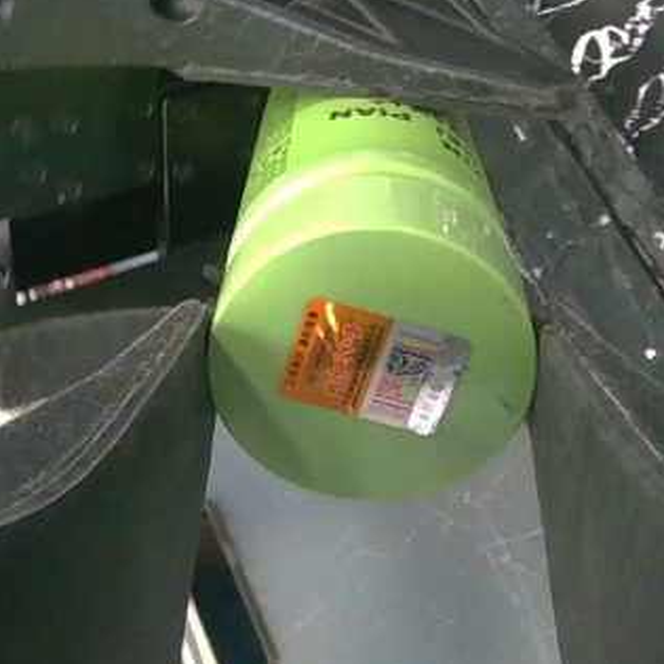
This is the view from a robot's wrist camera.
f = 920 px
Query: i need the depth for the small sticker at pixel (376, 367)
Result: Approximately 13.7 cm
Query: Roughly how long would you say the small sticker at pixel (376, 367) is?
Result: Approximately 2.5 cm
